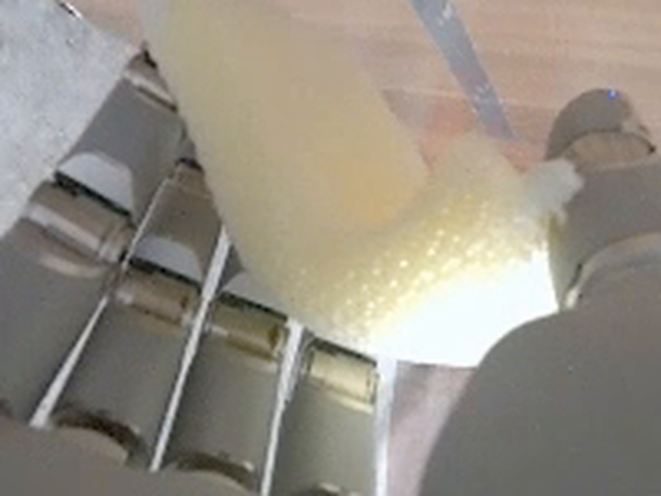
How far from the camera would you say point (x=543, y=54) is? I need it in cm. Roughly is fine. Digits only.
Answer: 33
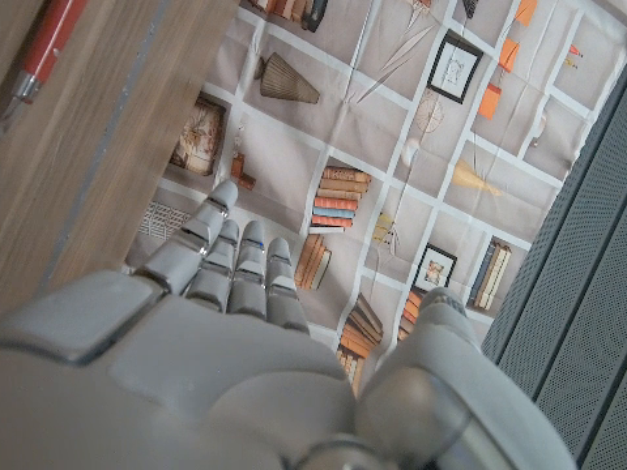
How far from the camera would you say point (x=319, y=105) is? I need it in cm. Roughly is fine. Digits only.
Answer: 61
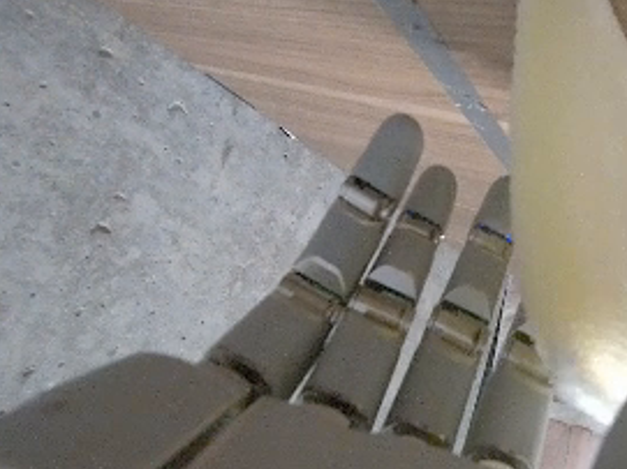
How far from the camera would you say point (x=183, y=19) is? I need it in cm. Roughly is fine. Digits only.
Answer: 31
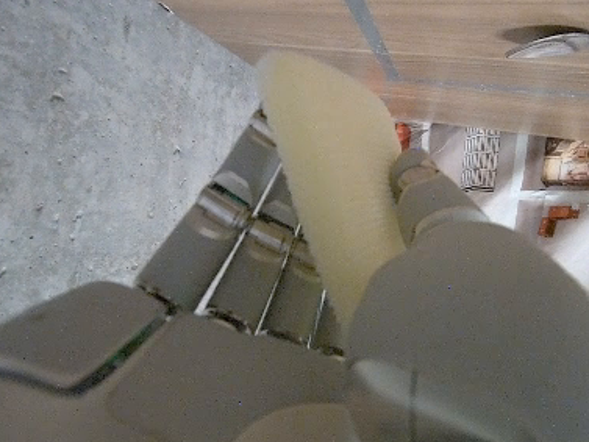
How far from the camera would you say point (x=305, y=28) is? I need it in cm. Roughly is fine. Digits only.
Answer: 37
